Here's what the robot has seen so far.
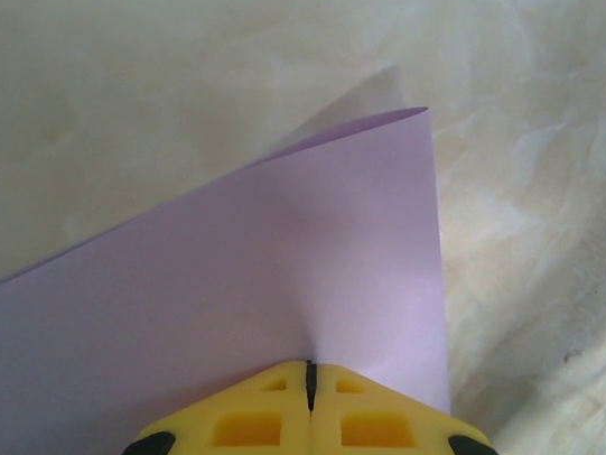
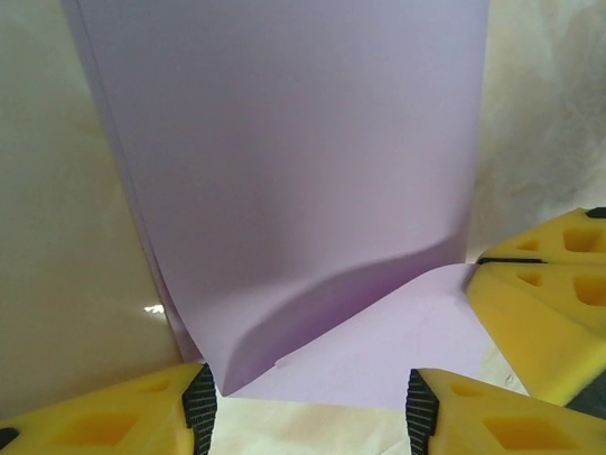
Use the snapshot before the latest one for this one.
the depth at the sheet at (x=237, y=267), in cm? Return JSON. {"result_cm": 7.7}
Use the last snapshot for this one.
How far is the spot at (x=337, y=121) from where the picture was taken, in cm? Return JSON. {"result_cm": 9.9}
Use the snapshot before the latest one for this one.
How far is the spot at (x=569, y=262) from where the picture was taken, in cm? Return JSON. {"result_cm": 14.3}
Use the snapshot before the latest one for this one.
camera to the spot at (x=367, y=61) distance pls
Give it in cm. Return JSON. {"result_cm": 7.7}
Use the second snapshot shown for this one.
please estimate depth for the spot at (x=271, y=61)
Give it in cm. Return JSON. {"result_cm": 8.4}
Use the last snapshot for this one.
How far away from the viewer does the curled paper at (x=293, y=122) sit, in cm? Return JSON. {"result_cm": 9.2}
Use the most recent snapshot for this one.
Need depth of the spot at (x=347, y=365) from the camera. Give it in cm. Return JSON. {"result_cm": 13.2}
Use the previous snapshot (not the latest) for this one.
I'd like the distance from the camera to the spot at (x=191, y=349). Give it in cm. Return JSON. {"result_cm": 7.8}
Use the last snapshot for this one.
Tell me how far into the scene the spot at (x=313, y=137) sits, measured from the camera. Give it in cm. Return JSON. {"result_cm": 9.6}
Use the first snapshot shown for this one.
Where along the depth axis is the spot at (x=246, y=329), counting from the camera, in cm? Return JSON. {"result_cm": 8.3}
